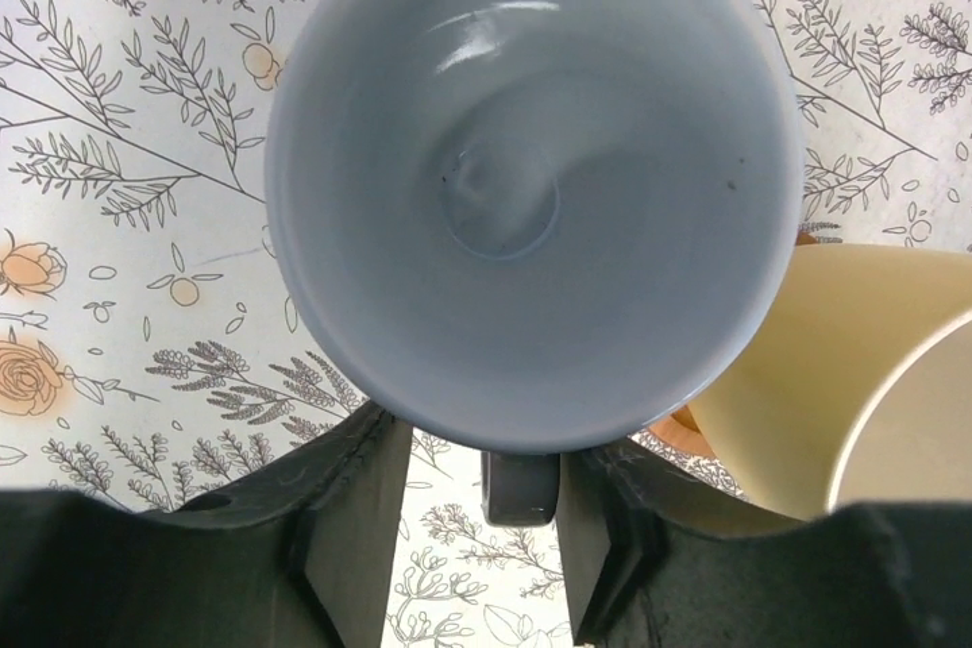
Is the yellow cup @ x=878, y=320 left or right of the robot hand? right
